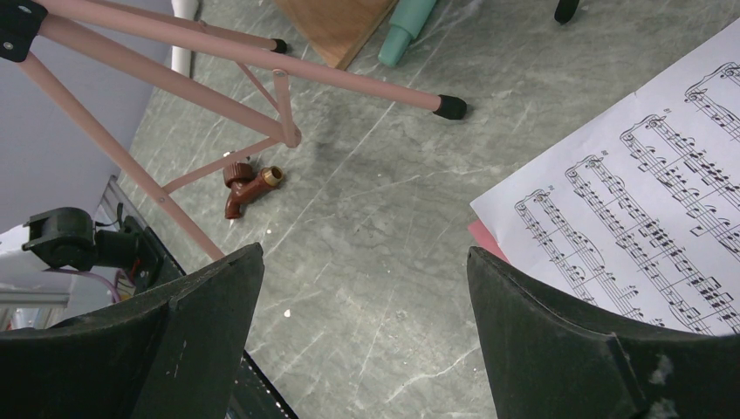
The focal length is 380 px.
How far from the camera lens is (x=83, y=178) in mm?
836

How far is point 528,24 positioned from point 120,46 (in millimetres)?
325

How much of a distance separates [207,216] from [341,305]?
30.6 cm

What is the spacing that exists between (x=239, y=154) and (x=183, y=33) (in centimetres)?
16.6

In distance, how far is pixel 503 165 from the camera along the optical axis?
0.303 metres

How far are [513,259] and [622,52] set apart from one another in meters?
0.167

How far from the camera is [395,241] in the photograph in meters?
0.349

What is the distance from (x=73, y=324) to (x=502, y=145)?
11.55 inches

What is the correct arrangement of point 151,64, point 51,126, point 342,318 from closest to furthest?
point 151,64 → point 342,318 → point 51,126

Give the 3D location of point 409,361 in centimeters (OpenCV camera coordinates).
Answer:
(2.7, 12.8, 31.3)

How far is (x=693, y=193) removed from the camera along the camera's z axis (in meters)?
0.225

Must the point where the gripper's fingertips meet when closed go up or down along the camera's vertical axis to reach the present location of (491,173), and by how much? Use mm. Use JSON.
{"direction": "up", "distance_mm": 47}

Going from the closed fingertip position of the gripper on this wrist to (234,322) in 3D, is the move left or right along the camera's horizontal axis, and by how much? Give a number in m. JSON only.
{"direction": "left", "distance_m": 0.040}

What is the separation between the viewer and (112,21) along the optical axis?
0.247m

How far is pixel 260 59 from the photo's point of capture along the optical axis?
0.272 meters

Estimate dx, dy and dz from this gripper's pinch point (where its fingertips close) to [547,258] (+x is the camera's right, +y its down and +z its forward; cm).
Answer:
(12.5, 1.7, 11.5)

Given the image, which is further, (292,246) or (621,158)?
(292,246)

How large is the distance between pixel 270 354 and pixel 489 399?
0.816 feet

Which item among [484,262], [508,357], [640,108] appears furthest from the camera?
[640,108]

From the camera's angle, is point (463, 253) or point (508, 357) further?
point (463, 253)

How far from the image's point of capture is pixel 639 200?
240 mm

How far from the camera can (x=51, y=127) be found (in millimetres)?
764

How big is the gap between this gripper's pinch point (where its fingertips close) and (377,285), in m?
0.208

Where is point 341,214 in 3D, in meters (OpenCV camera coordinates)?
(-0.037, 0.007, 0.398)

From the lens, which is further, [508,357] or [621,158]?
[621,158]

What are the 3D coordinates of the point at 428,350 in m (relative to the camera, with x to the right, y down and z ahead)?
(0.042, 0.115, 0.305)

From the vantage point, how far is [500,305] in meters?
0.107
